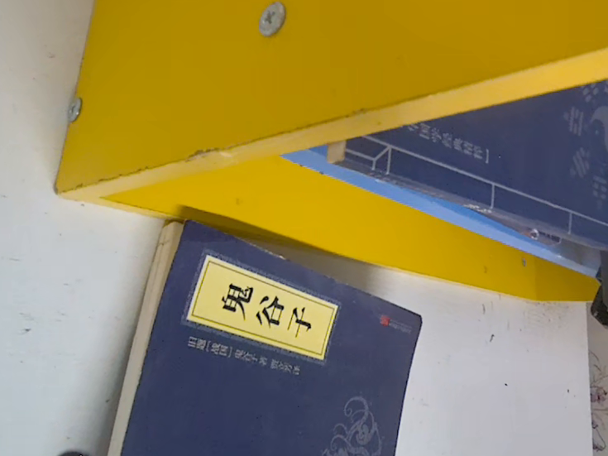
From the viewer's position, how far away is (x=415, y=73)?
12.6cm

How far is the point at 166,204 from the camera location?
0.952ft

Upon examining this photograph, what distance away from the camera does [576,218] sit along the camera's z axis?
0.735 ft

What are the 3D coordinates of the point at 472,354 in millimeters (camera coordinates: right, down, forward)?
(157, 106, 510)

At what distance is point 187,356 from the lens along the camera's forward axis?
0.931 ft

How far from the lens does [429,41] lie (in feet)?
0.406

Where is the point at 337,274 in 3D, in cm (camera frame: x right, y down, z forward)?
(2.5, 2.8, 39.0)

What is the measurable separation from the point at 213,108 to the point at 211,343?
0.466ft

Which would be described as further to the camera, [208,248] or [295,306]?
[295,306]

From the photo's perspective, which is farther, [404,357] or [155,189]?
[404,357]

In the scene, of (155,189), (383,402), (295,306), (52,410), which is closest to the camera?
(52,410)

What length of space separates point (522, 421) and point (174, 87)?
0.509 meters

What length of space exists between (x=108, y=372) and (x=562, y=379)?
21.98 inches

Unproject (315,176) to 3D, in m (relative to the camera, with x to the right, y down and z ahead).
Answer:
(0.009, -0.033, 0.367)

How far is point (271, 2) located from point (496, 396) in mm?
466

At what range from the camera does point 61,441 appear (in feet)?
0.863

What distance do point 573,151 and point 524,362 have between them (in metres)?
0.416

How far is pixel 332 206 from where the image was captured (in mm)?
377

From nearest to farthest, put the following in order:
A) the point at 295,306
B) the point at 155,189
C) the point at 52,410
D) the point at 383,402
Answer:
the point at 52,410 → the point at 155,189 → the point at 295,306 → the point at 383,402

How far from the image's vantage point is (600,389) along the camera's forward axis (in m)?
0.789

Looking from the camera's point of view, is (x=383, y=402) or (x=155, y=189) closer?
(x=155, y=189)

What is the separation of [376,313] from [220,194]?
0.405 feet

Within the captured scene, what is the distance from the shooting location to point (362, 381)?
0.354 meters
